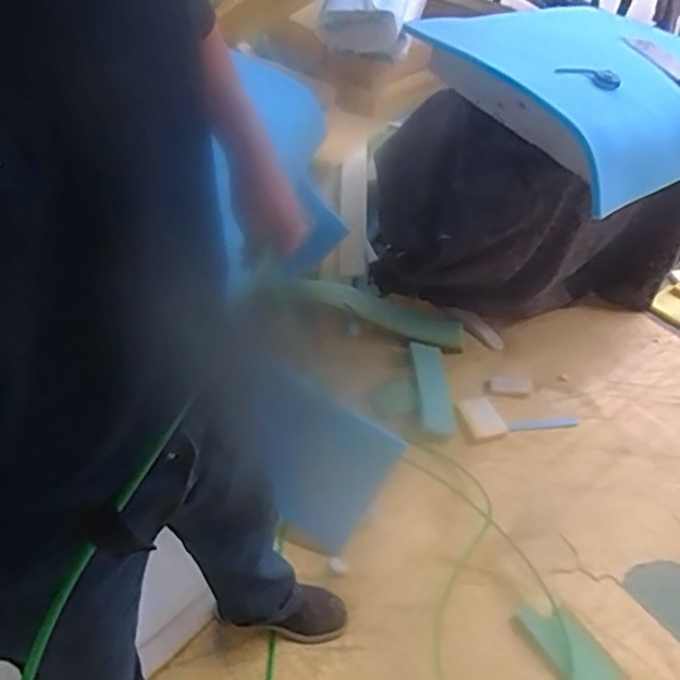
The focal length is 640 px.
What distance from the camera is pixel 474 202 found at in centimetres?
163.2

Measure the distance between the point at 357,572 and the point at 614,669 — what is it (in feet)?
1.777

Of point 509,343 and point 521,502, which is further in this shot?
point 509,343

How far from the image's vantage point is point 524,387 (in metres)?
1.824

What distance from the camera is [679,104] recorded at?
1582 millimetres

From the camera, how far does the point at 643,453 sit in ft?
5.640

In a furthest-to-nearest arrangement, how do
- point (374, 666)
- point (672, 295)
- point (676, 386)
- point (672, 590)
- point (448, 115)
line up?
point (672, 295)
point (676, 386)
point (448, 115)
point (672, 590)
point (374, 666)

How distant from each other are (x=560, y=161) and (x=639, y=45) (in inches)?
24.78

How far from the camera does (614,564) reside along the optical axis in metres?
1.466

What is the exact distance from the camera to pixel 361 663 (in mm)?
1288

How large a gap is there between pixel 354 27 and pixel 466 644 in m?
2.044

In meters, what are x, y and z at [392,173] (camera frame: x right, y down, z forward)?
(0.154, -0.492, 1.907)

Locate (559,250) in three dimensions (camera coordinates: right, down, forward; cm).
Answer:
(61.0, -24.8, 180.2)

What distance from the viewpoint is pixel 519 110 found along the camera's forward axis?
60.13 inches

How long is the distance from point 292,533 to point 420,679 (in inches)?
14.94

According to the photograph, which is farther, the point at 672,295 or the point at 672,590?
the point at 672,295

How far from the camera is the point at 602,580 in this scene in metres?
1.435

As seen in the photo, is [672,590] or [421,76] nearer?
[672,590]

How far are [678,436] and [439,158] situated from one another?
0.998m

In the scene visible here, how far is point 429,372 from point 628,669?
2.725ft

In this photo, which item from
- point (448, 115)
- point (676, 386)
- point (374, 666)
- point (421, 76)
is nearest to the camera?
point (374, 666)

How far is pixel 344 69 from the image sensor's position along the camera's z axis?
8.834 ft

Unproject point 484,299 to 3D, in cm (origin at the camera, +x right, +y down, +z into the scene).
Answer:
(44.2, -12.3, 197.9)
